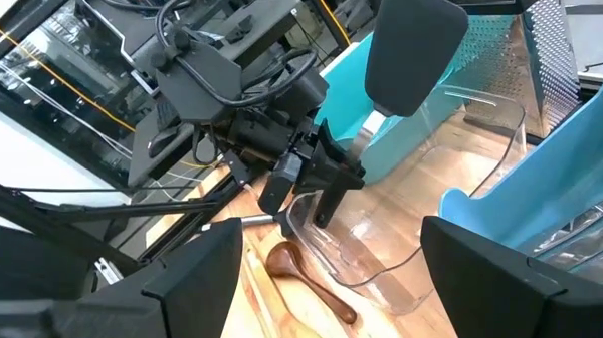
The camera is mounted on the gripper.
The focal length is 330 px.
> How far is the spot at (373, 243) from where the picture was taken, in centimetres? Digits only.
43.8
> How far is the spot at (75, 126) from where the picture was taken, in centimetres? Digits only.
319.5
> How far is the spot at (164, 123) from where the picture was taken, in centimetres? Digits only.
117.0
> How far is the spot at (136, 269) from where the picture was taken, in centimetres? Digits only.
70.8
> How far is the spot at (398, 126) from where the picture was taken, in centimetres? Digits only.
45.1
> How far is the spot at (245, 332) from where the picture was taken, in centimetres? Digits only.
46.3
